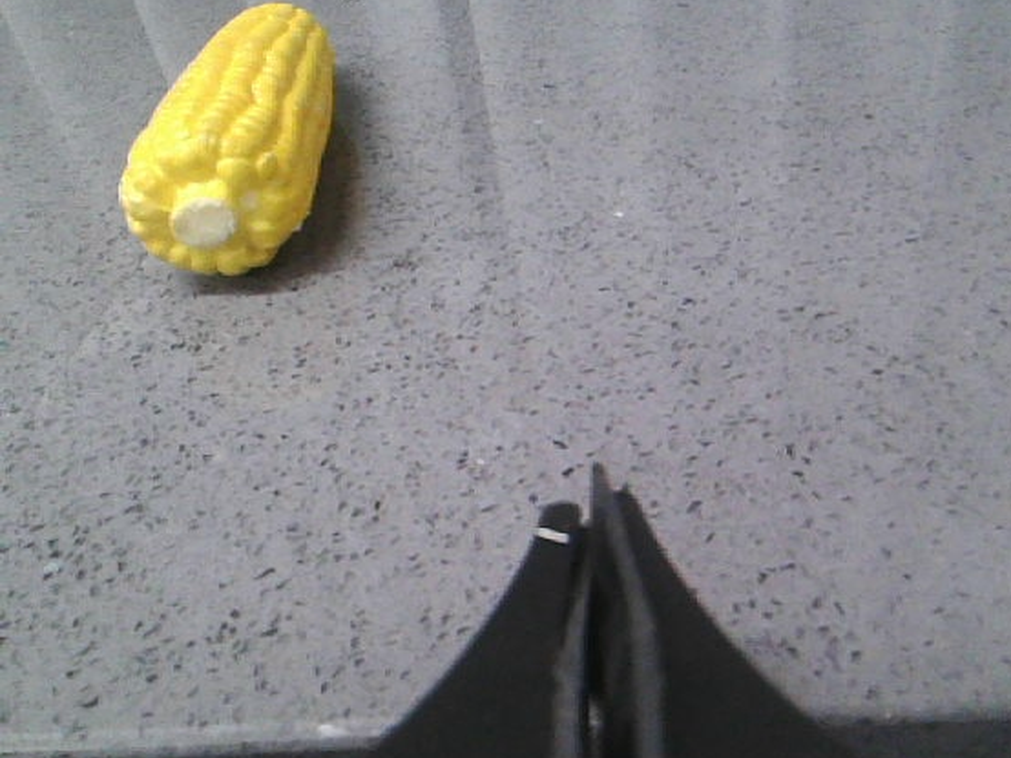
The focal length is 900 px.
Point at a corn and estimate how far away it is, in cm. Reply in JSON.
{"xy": [221, 174], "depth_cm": 23.9}
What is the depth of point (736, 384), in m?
0.205
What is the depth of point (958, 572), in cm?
15.9
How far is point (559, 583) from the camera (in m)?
0.091
